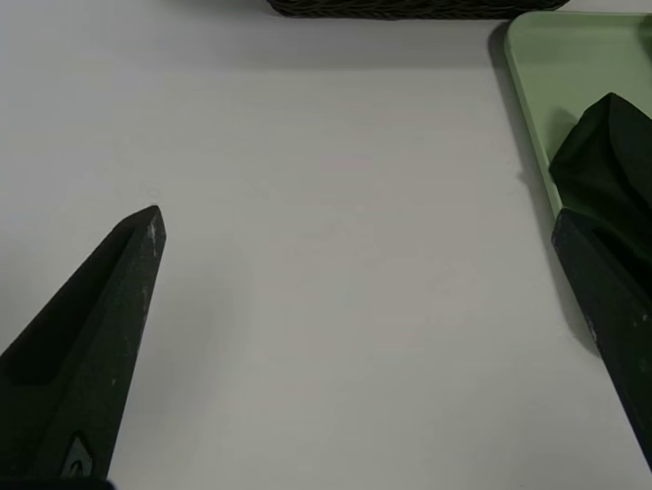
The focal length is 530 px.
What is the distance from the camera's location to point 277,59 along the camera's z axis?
367 millimetres

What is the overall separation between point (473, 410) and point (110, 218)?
23.1 cm

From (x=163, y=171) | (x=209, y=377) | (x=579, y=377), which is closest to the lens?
(x=209, y=377)

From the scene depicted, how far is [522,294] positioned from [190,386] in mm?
197

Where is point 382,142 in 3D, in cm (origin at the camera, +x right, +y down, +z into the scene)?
(3.7, -6.8, 34.7)

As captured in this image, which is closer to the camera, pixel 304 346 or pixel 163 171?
pixel 304 346

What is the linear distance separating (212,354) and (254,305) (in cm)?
3.5

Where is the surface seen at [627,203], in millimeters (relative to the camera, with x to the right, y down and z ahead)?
(177, -24, 308)

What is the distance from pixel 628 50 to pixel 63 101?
0.415 metres

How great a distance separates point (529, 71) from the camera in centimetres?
38.4

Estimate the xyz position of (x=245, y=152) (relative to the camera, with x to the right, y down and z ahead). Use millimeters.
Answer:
(-51, -58, 333)

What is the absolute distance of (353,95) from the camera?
1.184ft

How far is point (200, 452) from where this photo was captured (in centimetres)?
26.0

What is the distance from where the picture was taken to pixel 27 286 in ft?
0.929

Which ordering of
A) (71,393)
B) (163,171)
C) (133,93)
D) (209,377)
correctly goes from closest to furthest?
(71,393)
(209,377)
(163,171)
(133,93)

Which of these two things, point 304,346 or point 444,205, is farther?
point 444,205

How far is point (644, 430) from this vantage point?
0.305ft

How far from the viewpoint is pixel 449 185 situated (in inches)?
13.36

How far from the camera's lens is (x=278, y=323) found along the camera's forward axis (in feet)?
0.954

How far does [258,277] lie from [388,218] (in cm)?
8.8

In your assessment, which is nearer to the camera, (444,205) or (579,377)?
(579,377)

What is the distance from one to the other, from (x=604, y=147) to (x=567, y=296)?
0.094 meters

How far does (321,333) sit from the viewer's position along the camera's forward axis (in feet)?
0.955
